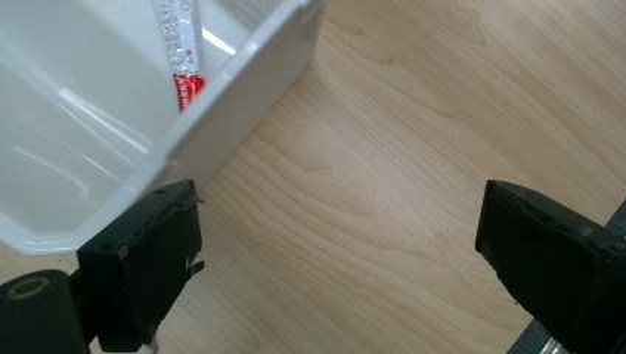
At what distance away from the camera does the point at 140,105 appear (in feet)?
0.753

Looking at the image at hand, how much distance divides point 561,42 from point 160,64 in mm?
317

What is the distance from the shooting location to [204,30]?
236 millimetres

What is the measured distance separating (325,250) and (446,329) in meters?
0.111

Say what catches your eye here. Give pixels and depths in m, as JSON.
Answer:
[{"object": "tube", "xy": [177, 44], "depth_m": 0.230}]

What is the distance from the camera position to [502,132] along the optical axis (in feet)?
0.827

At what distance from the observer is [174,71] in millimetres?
225

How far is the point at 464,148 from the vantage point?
0.249 metres

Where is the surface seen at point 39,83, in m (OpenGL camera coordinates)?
(-0.193, 0.066, -0.224)

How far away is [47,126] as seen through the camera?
223mm

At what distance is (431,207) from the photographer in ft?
0.803

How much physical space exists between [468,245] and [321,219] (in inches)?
4.57

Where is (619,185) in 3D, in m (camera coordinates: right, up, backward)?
(0.248, -0.007, -0.258)

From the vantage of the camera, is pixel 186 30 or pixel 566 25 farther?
pixel 566 25

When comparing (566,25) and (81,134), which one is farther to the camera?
(566,25)

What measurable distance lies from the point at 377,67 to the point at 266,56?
0.140 metres

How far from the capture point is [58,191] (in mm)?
222
